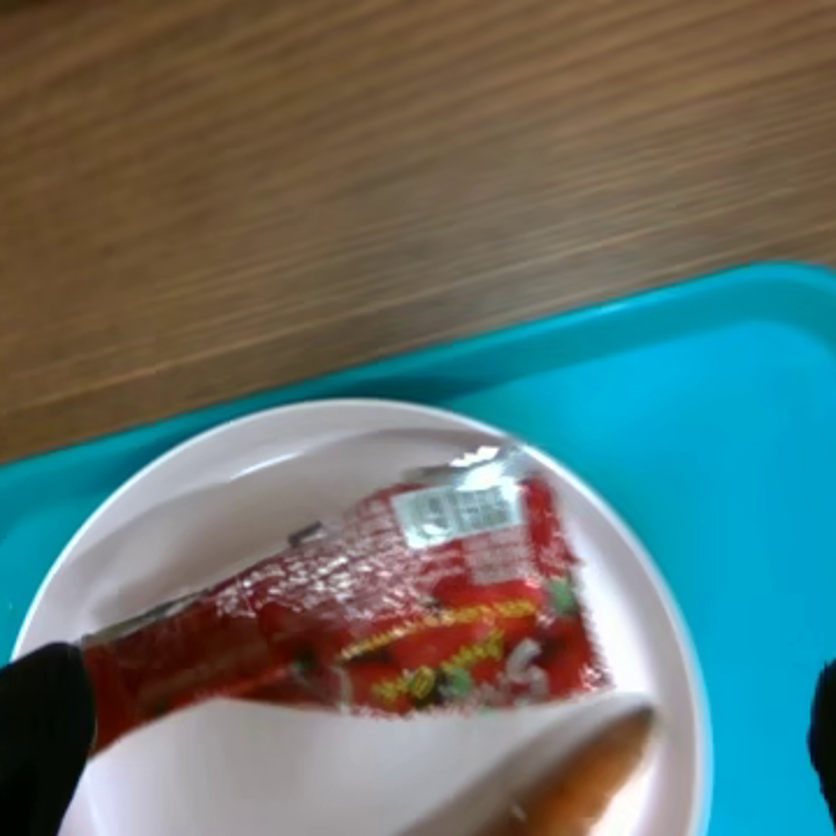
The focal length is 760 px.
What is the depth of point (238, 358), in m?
0.230
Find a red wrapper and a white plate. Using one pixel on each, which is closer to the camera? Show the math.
Red wrapper: pixel (409, 614), depth ≈ 19.1 cm
White plate: pixel (238, 767), depth ≈ 21.7 cm
Comparison: 19.1 < 21.7
Closer: red wrapper
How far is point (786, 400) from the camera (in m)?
0.228
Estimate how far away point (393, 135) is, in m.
0.235
